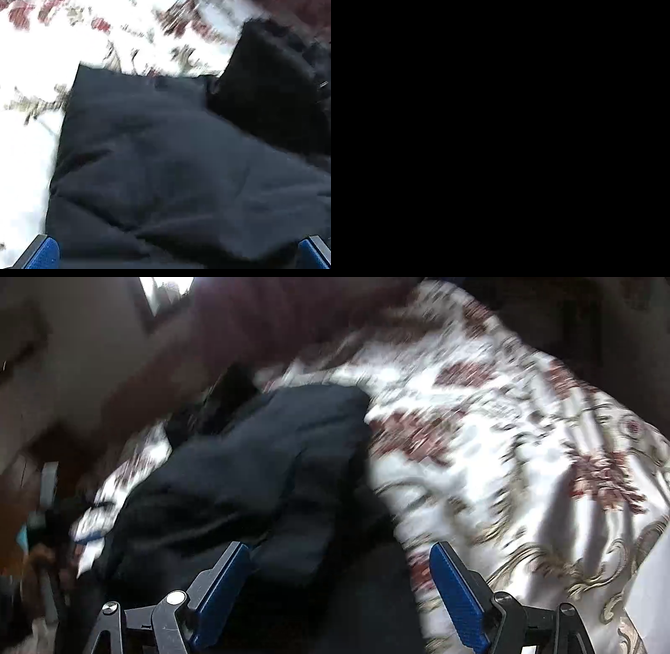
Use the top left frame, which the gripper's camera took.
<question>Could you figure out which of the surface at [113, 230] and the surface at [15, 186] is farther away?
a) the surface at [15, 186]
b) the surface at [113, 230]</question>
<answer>a) the surface at [15, 186]</answer>
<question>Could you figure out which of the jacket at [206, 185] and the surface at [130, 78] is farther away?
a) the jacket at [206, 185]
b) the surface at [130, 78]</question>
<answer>b) the surface at [130, 78]</answer>
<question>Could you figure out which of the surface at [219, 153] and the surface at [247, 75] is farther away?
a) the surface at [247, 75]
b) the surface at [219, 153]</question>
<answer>a) the surface at [247, 75]</answer>
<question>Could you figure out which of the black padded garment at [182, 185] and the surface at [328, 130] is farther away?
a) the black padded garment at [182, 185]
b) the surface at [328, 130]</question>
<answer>b) the surface at [328, 130]</answer>
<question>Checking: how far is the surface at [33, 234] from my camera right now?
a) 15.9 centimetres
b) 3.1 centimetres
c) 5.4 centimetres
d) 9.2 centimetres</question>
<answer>a) 15.9 centimetres</answer>
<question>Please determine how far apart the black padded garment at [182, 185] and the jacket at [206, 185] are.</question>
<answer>1.4 centimetres</answer>
